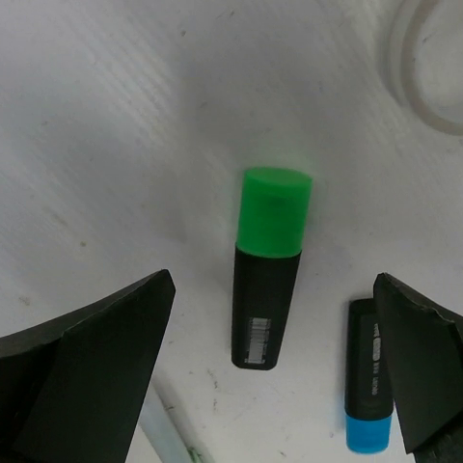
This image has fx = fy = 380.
Q: Someone told to hand over the left one of the blue cap at 368,434 and the green cap at 274,212, as seen in this photo, gives the blue cap at 368,434. Was that wrong?
A: Yes.
Q: Reading the picture downward from its upper edge, which comes last, the blue cap at 368,434 or the green cap at 274,212?
A: The blue cap.
Q: Turning the image 90 degrees counterclockwise, in which half would the blue cap at 368,434 land, top or bottom?
A: Top.
